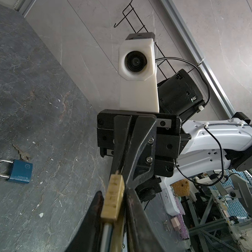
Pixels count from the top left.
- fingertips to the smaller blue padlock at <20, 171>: 24.6 cm
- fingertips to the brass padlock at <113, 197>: 2.0 cm
